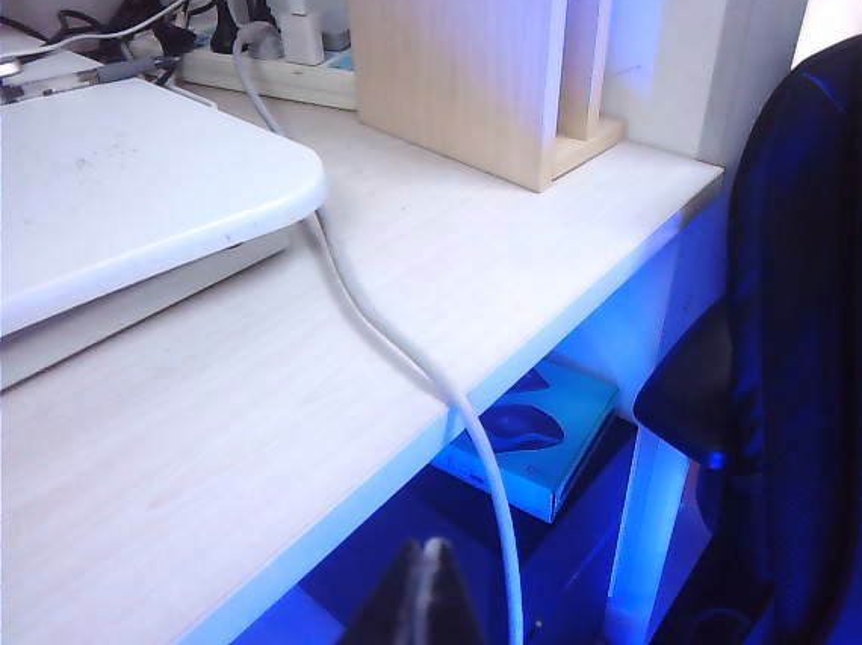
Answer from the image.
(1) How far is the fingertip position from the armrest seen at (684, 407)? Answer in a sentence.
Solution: Measured from the fingertips, the armrest seen at (684, 407) is 38.0 cm away.
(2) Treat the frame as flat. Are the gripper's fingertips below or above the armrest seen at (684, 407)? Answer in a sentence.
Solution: In the frame, the gripper's fingertips are below the armrest seen at (684, 407).
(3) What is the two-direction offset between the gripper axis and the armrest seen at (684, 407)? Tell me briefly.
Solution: Shift 12.9 cm right and 20.9 cm down.
